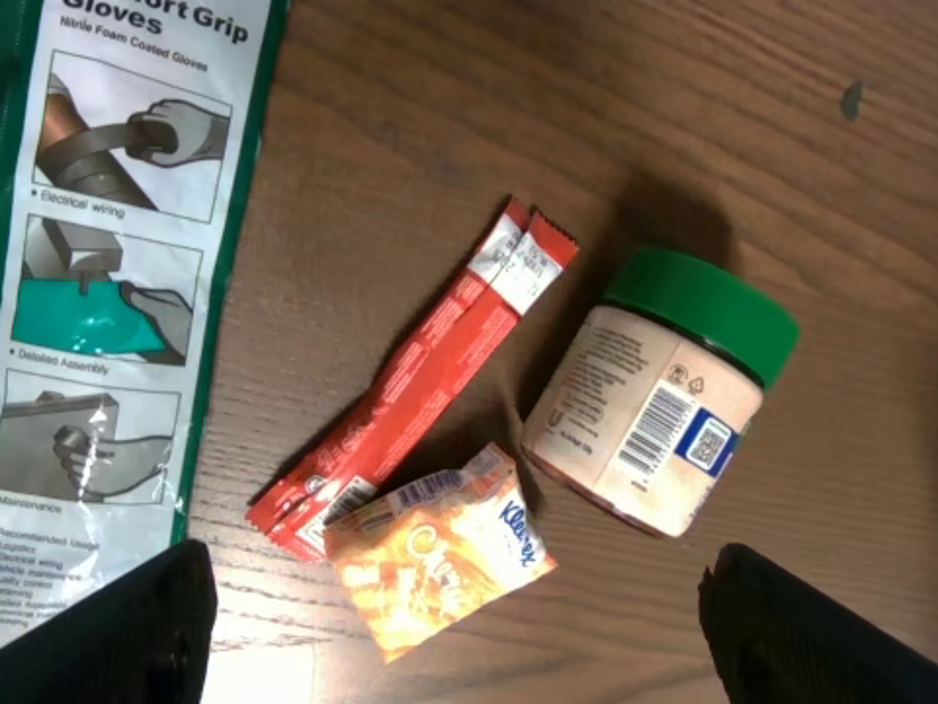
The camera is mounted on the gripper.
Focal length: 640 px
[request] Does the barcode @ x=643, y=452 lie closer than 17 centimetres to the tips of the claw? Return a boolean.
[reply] True
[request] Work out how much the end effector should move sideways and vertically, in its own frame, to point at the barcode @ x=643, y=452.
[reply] Right 6.0 centimetres / down 4.4 centimetres
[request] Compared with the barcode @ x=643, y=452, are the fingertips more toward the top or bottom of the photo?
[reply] Bottom
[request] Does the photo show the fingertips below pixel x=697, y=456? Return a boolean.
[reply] True
